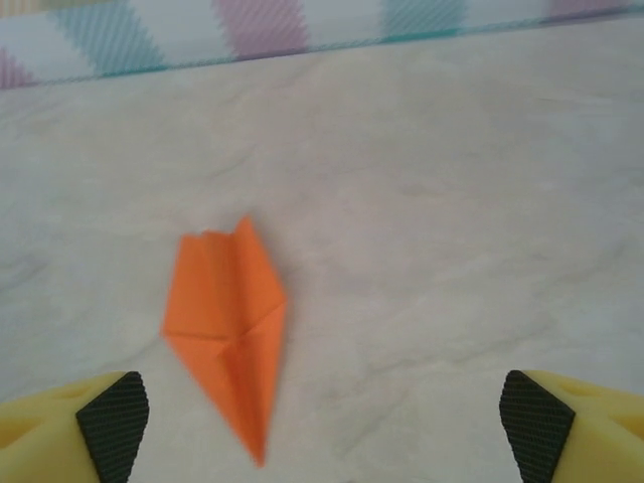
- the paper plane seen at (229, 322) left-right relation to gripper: Left
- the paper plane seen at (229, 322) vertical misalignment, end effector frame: 12.9 cm down
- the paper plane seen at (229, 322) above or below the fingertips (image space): Above
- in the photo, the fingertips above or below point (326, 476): Above
